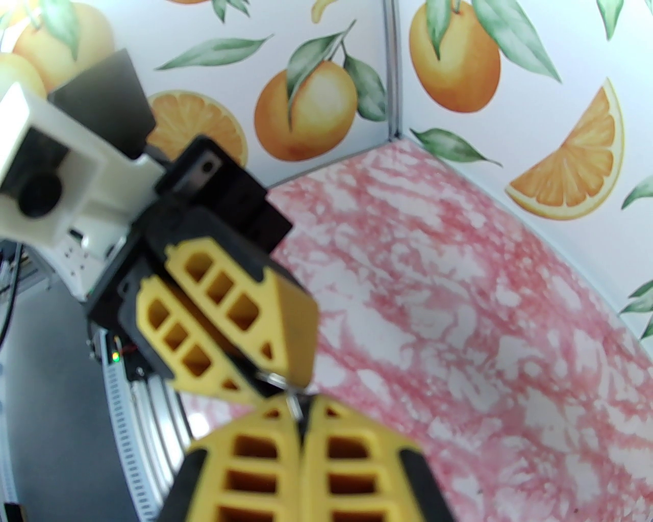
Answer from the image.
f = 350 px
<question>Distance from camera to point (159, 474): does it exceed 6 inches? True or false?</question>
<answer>True.</answer>
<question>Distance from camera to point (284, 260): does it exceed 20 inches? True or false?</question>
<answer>True.</answer>
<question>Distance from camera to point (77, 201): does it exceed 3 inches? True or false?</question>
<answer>True.</answer>
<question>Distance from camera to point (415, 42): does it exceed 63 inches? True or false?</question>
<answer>False.</answer>
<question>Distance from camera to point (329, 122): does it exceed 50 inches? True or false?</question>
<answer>False.</answer>
